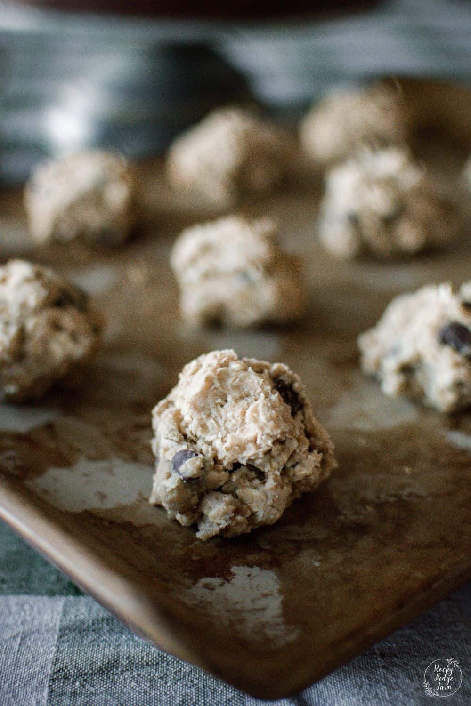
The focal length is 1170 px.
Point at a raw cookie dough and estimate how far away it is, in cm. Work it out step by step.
Location: (236, 445)
Edges: (185, 525), (285, 365)
Size in pixels = √((285 − 185)² + (525 − 365)²) = 189 px
Actual size ≈ 4.2 cm
Depth = focal length × actual size / size in pixels = 1170 × 4.2 / 189 = 26.0 cm
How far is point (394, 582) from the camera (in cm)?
24.5
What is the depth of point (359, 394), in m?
0.313
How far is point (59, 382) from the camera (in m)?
0.308
